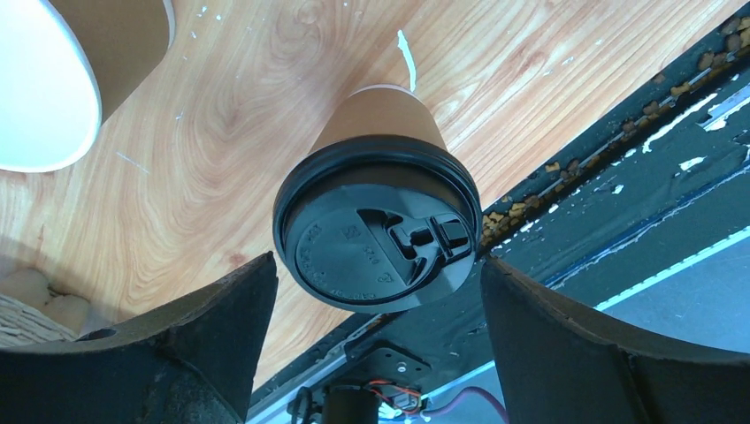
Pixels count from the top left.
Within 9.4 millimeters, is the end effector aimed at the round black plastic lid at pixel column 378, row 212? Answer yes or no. No.
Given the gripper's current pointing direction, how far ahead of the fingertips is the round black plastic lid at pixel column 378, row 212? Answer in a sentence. The along-axis distance from the fingertips to the round black plastic lid at pixel column 378, row 212 works out to 0.8 centimeters.
